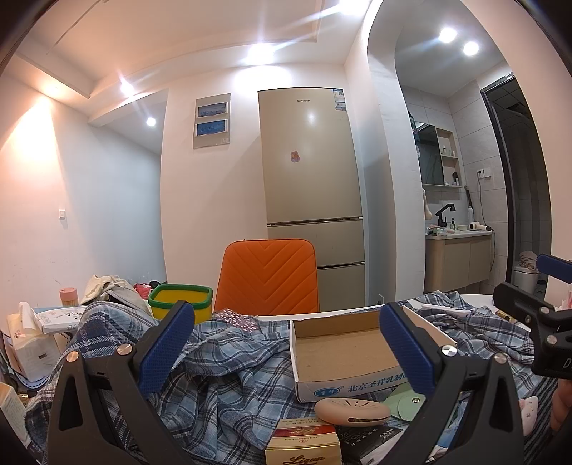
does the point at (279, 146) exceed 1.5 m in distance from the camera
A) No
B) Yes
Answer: A
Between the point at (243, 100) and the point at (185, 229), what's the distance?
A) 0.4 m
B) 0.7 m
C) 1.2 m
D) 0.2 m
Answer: C
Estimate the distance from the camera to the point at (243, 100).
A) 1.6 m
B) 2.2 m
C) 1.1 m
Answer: A
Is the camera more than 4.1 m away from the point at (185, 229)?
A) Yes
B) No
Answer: B
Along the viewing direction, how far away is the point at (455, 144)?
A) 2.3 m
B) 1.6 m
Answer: B
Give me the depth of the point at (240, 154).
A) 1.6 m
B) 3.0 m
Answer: A
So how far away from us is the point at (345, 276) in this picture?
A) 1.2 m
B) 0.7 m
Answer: A
